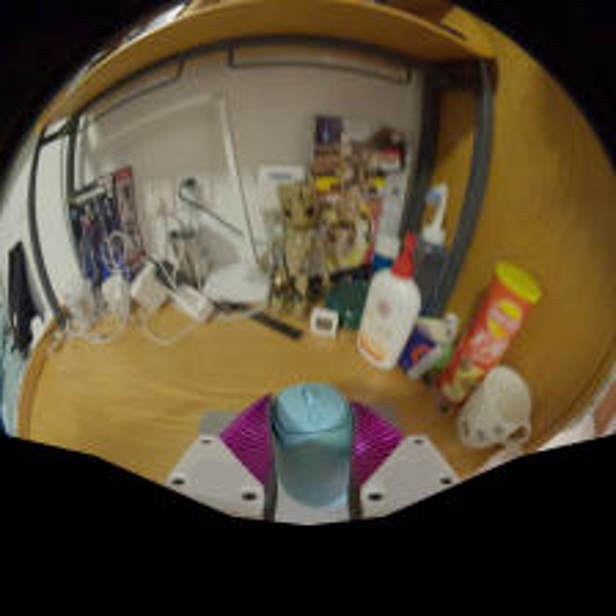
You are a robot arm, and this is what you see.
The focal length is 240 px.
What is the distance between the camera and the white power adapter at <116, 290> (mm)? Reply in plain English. The range from the camera to the white power adapter at <116, 290> is 403 mm.
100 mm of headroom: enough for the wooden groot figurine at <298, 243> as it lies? No
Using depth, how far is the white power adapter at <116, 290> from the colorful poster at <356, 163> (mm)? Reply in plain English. A string stretched from the white power adapter at <116, 290> to the colorful poster at <356, 163> would measure 557 mm.
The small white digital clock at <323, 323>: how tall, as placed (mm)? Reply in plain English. In this pose, the height of the small white digital clock at <323, 323> is 41 mm.
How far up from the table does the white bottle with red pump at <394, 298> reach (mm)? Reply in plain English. The white bottle with red pump at <394, 298> rises 170 mm from the table.
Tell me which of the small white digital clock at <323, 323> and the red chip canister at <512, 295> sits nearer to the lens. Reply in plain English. Out of the small white digital clock at <323, 323> and the red chip canister at <512, 295>, closest to the camera is the red chip canister.
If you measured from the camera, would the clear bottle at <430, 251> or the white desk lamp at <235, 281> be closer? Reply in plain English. Between the clear bottle at <430, 251> and the white desk lamp at <235, 281>, the one more in the foreground is the clear bottle.
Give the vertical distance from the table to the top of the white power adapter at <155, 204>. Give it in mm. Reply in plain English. The top of the white power adapter at <155, 204> is 208 mm above the table.
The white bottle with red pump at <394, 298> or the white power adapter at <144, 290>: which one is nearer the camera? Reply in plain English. Checking the white bottle with red pump at <394, 298> against the white power adapter at <144, 290>, the one with less depth is the white bottle with red pump.
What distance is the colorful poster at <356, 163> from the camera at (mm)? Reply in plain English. Measured from the camera, the colorful poster at <356, 163> is 376 mm away.
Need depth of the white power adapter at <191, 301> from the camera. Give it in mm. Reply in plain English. By my estimate, the white power adapter at <191, 301> is 412 mm from the camera.
